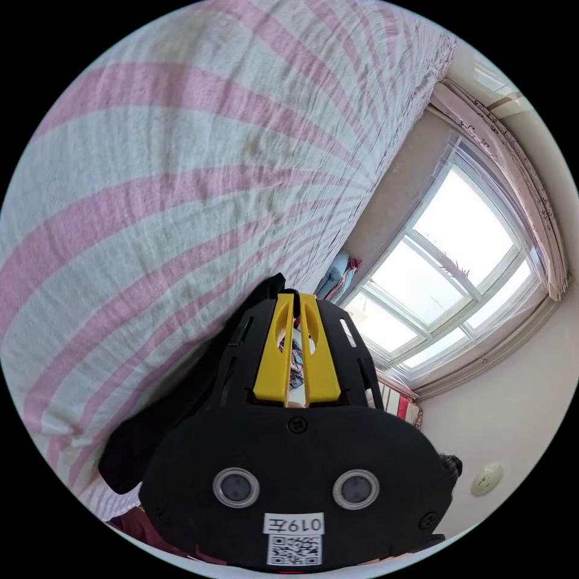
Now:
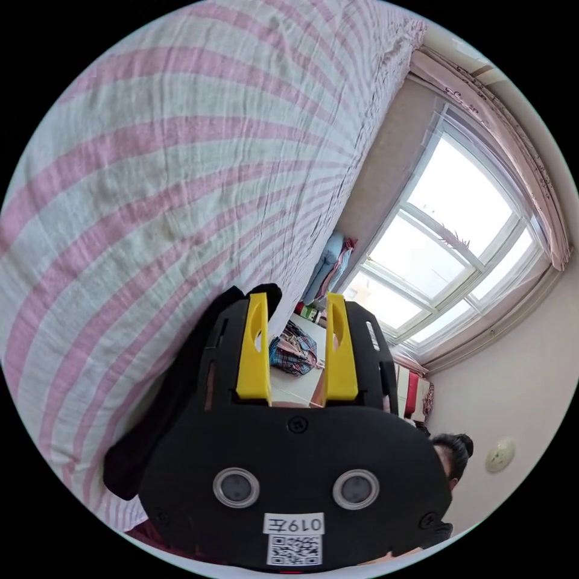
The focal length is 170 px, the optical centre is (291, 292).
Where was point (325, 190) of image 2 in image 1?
[347, 208]
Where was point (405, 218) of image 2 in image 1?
[409, 244]
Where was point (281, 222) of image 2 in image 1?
[317, 228]
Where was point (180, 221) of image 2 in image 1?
[277, 198]
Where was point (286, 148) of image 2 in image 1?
[340, 166]
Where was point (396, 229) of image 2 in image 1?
[399, 254]
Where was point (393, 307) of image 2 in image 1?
[389, 331]
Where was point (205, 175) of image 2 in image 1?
[302, 170]
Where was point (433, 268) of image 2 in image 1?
[432, 294]
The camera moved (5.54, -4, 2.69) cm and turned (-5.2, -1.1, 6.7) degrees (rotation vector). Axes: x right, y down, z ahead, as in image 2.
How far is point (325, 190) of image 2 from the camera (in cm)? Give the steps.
In image 1: (347, 208)
Lens distortion: too large to triangulate
Depth ≈ 40.6 cm
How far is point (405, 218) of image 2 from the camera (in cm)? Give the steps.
In image 1: (409, 244)
Lens distortion: too large to triangulate
Depth ≈ 159.7 cm
